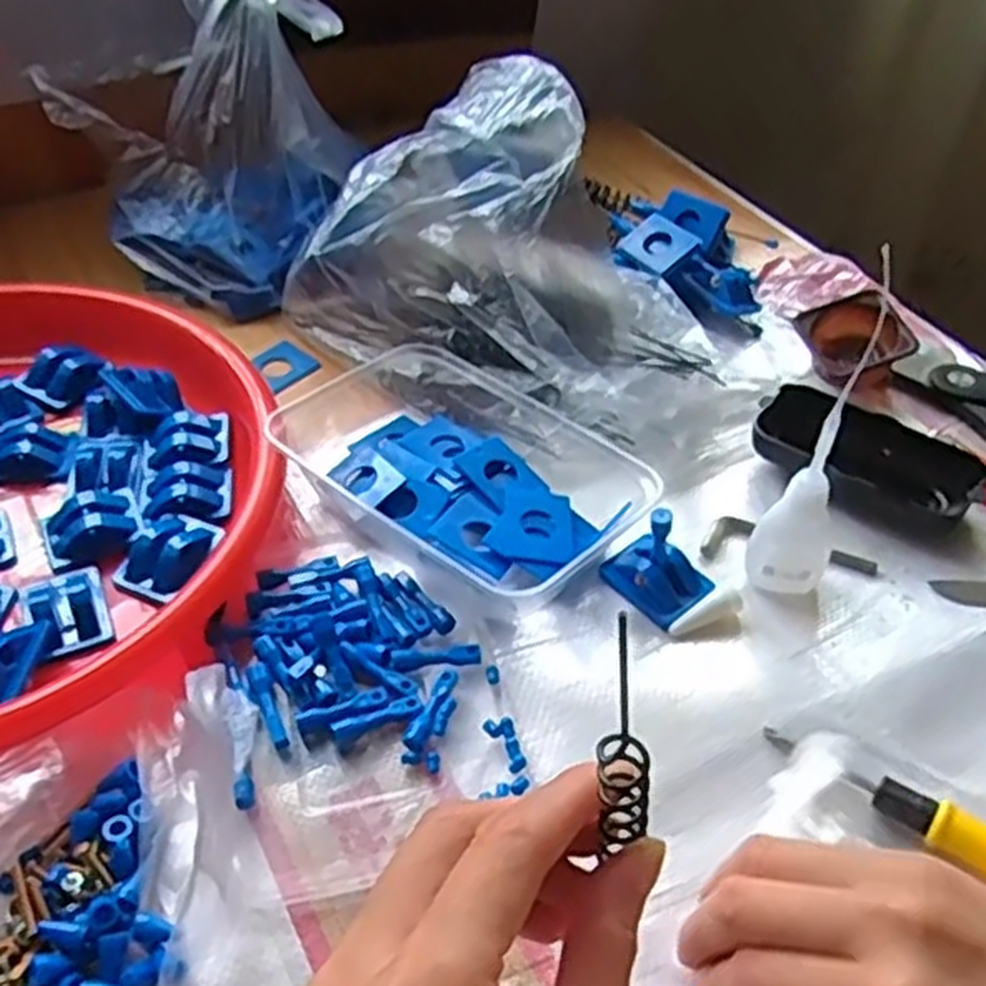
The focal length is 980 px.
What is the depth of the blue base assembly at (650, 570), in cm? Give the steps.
Edge pixels: (632, 542), (697, 605)
Physical span ≈ 4.0 cm
Apparent span = √((697 − 632)² + (605 − 542)²) = 91 px
Depth = focal length × physical span / apparent span = 980 × 4.0 / 91 = 43.1 cm
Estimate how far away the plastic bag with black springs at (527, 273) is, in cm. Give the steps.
Edge pixels: (480, 61), (670, 422)
Physical span ≈ 22.0 cm
Apparent span = √((670 − 480)² + (422 − 61)²) = 408 px
Depth = focal length × physical span / apparent span = 980 × 22.0 / 408 = 52.8 cm
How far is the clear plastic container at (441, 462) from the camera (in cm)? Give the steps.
Edge pixels: (316, 388), (599, 559)
Physical span ≈ 16.2 cm
Apparent span = √((599 − 316)² + (559 − 388)²) = 331 px
Depth = focal length × physical span / apparent span = 980 × 16.2 / 331 = 48.0 cm
